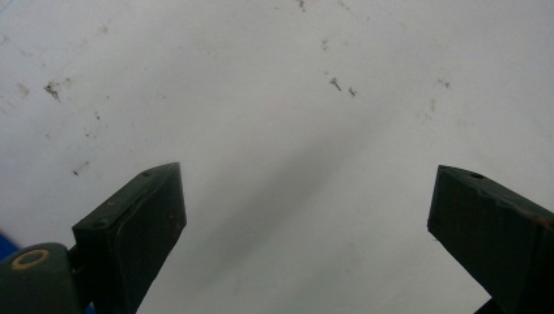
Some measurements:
1. The spot at (501, 191) and the spot at (455, 291): which of them is farther from the lens?
A: the spot at (455, 291)
B: the spot at (501, 191)
A
2. More than 10 cm between the camera and the spot at (118, 152)?
A: No
B: Yes
B
3. Say the depth of the spot at (77, 148).
A: 49.4 cm
B: 8.5 cm
C: 27.4 cm
D: 15.2 cm
D
